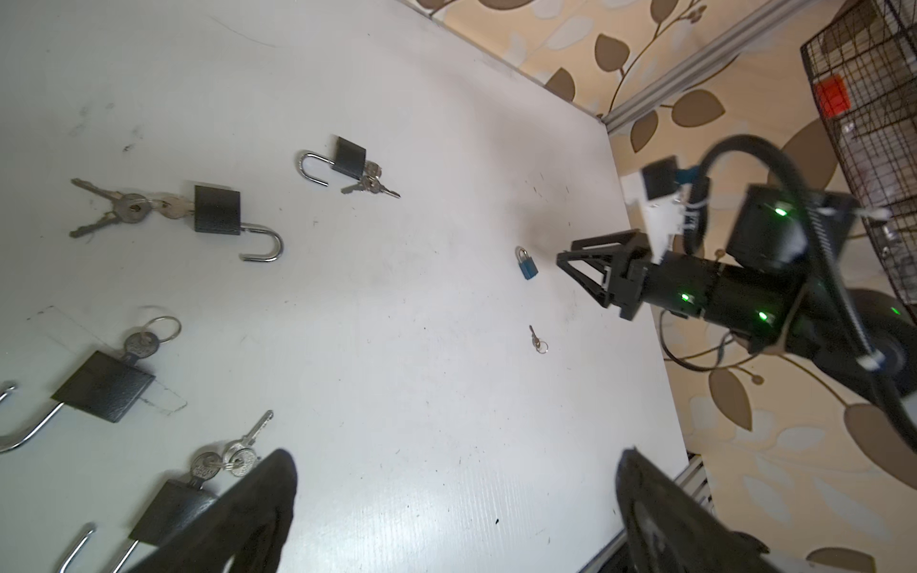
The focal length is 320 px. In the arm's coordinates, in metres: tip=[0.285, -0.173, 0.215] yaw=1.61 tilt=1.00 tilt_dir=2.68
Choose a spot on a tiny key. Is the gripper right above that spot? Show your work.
Tiny key: pixel (536, 339)
Where the gripper would land: (293, 437)
Offset right in the picture ≈ 0.284 m
Offset up in the picture ≈ 0.105 m
Picture right, in the arm's axes = (cos(yaw), sin(yaw)) = (cos(1.61), sin(1.61)) = (-0.039, 0.999)
Picture up, in the arm's axes = (-sin(yaw), cos(yaw)) = (-0.999, -0.039)
Move = offset right * picture right + offset up * picture up = 0.284 * (-0.039, 0.999) + 0.105 * (-0.999, -0.039) = (-0.116, 0.280) m
Target = tip + move = (0.285, -0.173) + (-0.116, 0.280) = (0.169, 0.107) m
Distance to move = sqrt((-0.116)^2 + 0.280^2) = 0.303 m
Lined up (within 0.02 m)? 0.303 >= 0.02, so no
